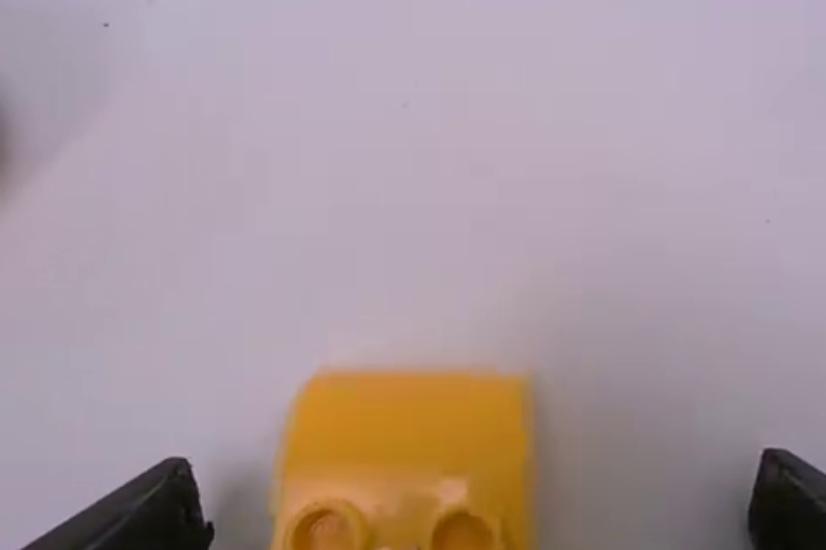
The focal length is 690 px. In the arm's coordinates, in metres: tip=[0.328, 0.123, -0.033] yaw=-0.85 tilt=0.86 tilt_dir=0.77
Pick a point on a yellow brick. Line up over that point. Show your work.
Yellow brick: at (412, 427)
Where the gripper would land: (476, 494)
Gap right in the image ≈ -0.008 m
Gap up in the image ≈ 0.007 m
Image right, in the arm's axes = (cos(yaw), sin(yaw)) = (cos(-0.85), sin(-0.85)) = (0.660, -0.751)
Image up, in the arm's axes = (-sin(yaw), cos(yaw)) = (0.751, 0.660)
Move = gap right * image right + gap up * image up = -0.008 * (0.660, -0.751) + 0.007 * (0.751, 0.660) = (0.000, 0.011) m
Goal = tip + move = (0.328, 0.123) + (0.000, 0.011) = (0.328, 0.134) m
Distance to move = sqrt(0.000^2 + 0.011^2) = 0.011 m
Lined up before the move (within 0.02 m)? 0.011 < 0.02, so yes
